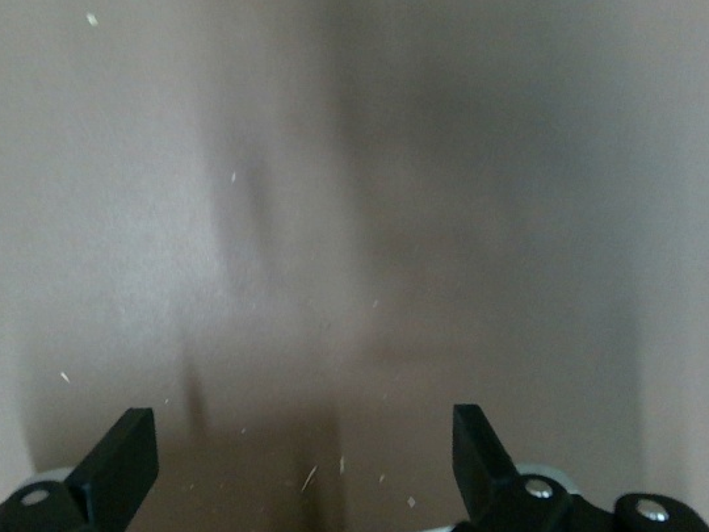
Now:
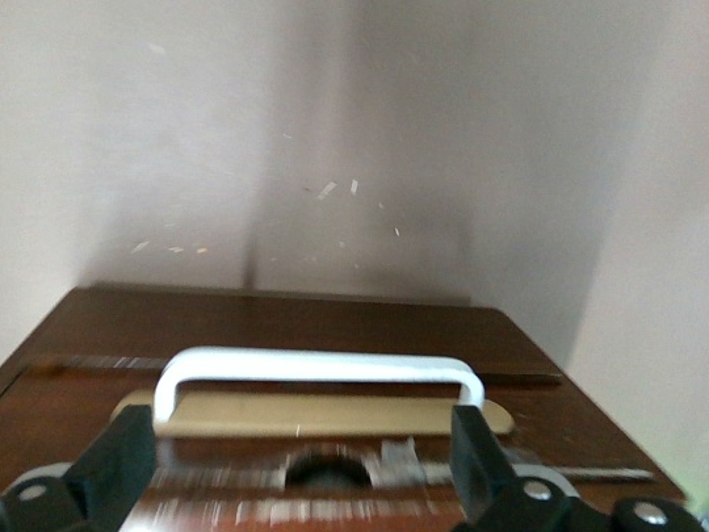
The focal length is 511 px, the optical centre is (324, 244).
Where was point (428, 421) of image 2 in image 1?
out of view
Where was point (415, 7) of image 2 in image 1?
[365, 252]
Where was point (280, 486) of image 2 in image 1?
out of view
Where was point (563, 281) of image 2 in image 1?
hidden
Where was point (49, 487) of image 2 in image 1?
on the gripper
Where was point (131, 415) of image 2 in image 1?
on the gripper
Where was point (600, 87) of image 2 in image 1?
[624, 275]
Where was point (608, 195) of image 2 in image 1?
[675, 394]
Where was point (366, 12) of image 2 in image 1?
[307, 273]
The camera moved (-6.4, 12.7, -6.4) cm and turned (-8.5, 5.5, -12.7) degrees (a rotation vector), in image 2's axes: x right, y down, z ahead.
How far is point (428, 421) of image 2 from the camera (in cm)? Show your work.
Match in image 1: out of view, so can't triangulate
Depth by eye ~ 25.7 cm
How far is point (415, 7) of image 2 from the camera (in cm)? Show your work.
Match in image 1: (365, 252)
Lens distortion: small
Without the rotation = (365, 252) rotated by (8.5, -5.5, 12.7) degrees = (322, 180)
Disparity in y = 180 - 7 = 173 px
Pixels from centre = 180 - 244 = -64 px
Depth = (focal length * move down - pixels from centre * move ahead) / disparity = (511 * 12.7 - (-64) * (-6.4)) / 173 = (6489.7 - 409.6) / 173 = 6080.1 / 173 = 35.1 cm
